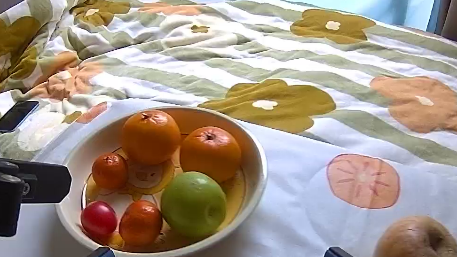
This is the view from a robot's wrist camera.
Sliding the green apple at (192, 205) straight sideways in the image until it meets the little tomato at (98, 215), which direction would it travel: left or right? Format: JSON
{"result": "left"}
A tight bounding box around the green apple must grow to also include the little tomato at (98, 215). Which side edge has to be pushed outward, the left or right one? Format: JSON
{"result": "left"}
